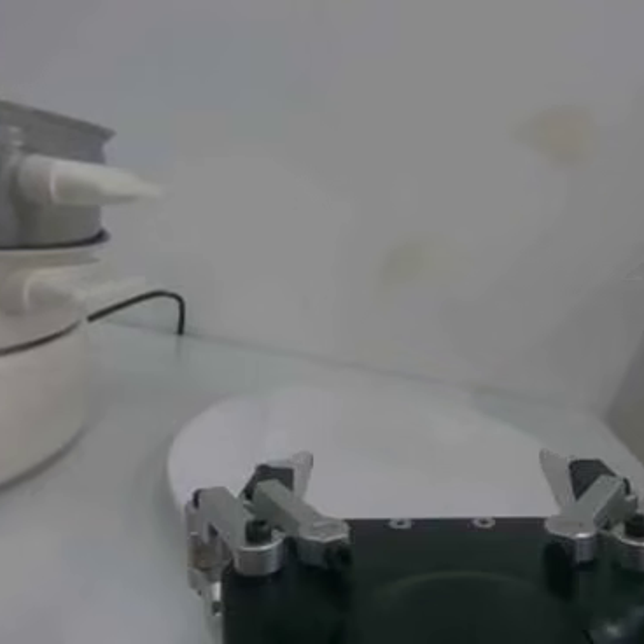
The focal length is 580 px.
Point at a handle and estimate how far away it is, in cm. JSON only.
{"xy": [56, 182], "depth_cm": 30.0}
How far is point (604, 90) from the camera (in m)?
0.665
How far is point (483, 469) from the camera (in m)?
0.486
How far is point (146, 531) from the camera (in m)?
0.334
